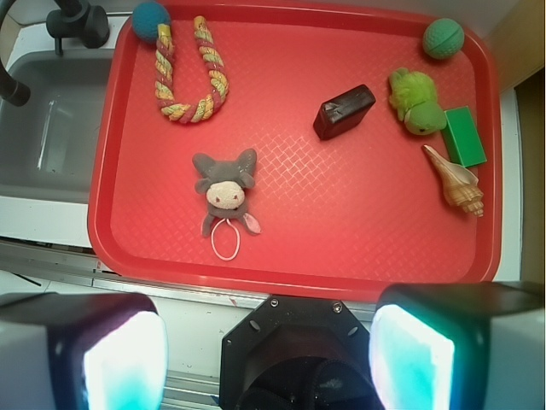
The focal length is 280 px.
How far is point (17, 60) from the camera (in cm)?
31.4
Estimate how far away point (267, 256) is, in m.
0.283
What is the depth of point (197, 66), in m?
0.304
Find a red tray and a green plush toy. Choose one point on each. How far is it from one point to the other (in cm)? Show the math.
Red tray: pixel (281, 272), depth ≈ 28.1 cm
Green plush toy: pixel (415, 100), depth ≈ 26.3 cm
Gap in the image plane ≈ 21.2 cm
Depth gap = 28.1 - 26.3 = 1.8 cm
Total distance = √(gap in the image plane² + depth gap²) = √(21.2² + 1.8²) = 21.3 cm
